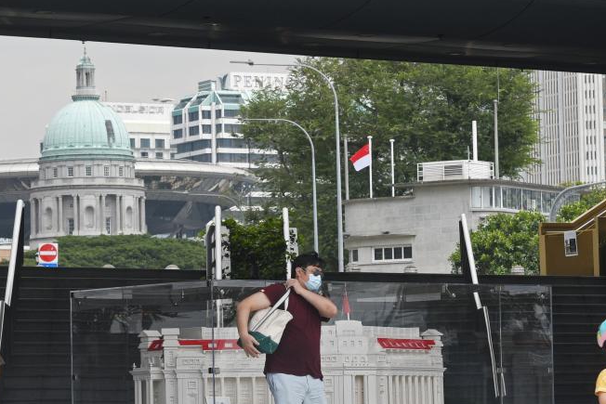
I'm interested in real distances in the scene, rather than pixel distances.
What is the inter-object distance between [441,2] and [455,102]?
61.2 metres

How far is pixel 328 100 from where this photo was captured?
7915cm

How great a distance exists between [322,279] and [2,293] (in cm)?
1044

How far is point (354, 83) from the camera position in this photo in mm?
79492

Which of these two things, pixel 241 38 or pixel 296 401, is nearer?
pixel 296 401

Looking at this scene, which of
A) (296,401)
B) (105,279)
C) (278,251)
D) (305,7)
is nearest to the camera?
(296,401)

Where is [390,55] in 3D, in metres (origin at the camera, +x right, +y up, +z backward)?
(1.06, 1.78, -21.12)

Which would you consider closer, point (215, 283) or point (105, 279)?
point (215, 283)

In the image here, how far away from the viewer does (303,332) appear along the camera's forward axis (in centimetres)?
1303

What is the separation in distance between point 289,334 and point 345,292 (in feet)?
8.60

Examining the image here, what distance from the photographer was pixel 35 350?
72.0 ft

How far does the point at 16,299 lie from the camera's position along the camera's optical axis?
74.1 ft

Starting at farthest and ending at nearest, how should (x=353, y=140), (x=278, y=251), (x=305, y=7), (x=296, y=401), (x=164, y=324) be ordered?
(x=353, y=140), (x=278, y=251), (x=305, y=7), (x=164, y=324), (x=296, y=401)

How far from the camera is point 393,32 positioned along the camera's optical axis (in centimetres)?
1986

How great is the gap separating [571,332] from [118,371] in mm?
10581

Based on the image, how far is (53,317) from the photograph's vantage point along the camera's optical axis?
2308 centimetres

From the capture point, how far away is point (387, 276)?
18.2 meters

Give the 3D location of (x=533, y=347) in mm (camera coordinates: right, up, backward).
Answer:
(2156, -1368, -16439)

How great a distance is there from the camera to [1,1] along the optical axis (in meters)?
18.1

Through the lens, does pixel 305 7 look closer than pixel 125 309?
No

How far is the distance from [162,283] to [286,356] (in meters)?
2.52

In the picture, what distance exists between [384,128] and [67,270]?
54668 mm

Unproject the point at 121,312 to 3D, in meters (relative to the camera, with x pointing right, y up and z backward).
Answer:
(-1.64, -1.00, -15.66)
